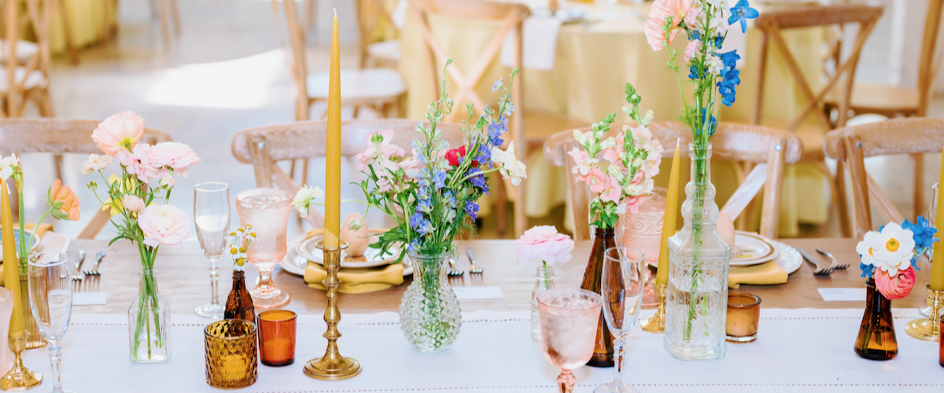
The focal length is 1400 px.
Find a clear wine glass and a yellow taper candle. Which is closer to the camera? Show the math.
Clear wine glass: at (212, 236), depth ≈ 200.9 cm
Yellow taper candle: at (334, 149), depth ≈ 165.7 cm
Depths: 165.7 < 200.9
Answer: yellow taper candle
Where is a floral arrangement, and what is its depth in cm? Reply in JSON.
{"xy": [437, 174], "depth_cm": 175.6}
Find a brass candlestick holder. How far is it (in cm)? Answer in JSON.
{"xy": [332, 317], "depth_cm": 175.5}
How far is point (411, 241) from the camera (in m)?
1.815
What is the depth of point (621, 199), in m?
1.791
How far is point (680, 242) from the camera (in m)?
1.845
